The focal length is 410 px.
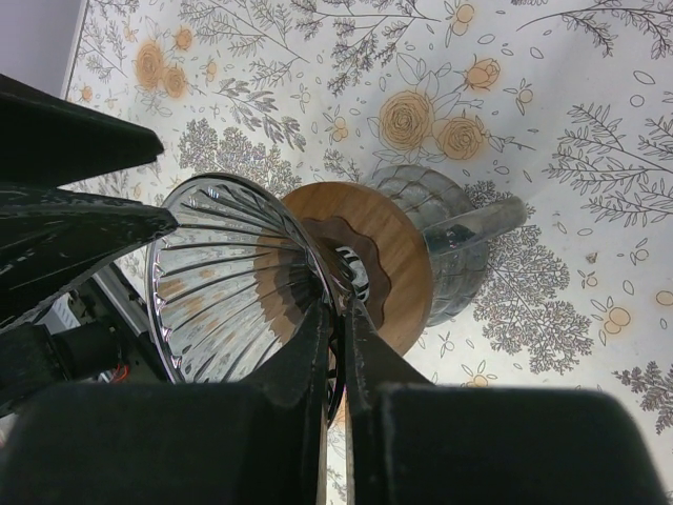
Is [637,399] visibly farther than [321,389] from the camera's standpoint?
Yes

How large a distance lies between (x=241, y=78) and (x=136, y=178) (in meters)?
0.181

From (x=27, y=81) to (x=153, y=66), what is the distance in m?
0.254

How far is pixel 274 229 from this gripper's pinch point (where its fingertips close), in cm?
5.2

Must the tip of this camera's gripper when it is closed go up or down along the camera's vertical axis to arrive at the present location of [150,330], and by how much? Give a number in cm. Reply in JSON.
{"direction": "down", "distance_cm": 6.8}

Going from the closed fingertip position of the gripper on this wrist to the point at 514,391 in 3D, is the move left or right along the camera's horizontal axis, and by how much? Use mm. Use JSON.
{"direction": "right", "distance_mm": 16}

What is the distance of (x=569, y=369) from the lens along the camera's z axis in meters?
0.255

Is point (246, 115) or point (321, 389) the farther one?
point (246, 115)

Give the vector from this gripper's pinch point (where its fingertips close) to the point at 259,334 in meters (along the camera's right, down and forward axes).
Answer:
(-0.038, 0.018, 0.053)

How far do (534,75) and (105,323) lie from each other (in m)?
0.515

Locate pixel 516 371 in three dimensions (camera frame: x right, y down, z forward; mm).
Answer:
(117, 76, 271)

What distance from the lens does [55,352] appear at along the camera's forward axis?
435 millimetres

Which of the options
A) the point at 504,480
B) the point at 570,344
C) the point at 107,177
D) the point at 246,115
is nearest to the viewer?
the point at 504,480

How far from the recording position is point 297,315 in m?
0.204

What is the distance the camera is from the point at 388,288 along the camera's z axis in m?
0.189

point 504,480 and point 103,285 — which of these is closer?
point 504,480

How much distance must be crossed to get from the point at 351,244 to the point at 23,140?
13.9 centimetres

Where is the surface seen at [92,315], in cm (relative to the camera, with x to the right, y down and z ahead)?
(-32.1, 7.5, 52.8)

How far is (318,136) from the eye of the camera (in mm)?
318

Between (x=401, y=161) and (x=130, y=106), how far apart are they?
31.2 centimetres

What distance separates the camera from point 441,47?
260 millimetres

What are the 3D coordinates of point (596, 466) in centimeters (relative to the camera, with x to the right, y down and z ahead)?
(1.8, 1.5, 2.9)

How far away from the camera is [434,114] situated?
0.270 metres

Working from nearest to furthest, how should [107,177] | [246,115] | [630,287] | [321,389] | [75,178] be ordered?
1. [321,389]
2. [75,178]
3. [630,287]
4. [246,115]
5. [107,177]

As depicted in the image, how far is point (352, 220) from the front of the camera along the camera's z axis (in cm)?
19.3

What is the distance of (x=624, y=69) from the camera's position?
0.215m
